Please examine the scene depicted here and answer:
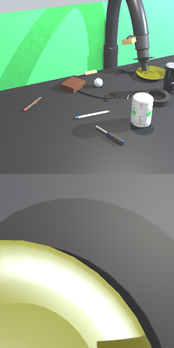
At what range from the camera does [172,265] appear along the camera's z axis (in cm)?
16.1

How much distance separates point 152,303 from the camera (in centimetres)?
16.4

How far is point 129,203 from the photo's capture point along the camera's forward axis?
16.6cm

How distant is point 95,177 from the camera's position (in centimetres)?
17.1

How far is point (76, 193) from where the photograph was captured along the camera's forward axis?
17.4cm

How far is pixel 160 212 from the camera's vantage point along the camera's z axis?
16.1 centimetres

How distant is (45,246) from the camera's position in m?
0.161

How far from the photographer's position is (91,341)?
0.553 ft

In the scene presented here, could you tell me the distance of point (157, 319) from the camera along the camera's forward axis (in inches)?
6.45

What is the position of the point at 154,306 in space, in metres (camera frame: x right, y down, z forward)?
(0.032, 0.021, 0.164)
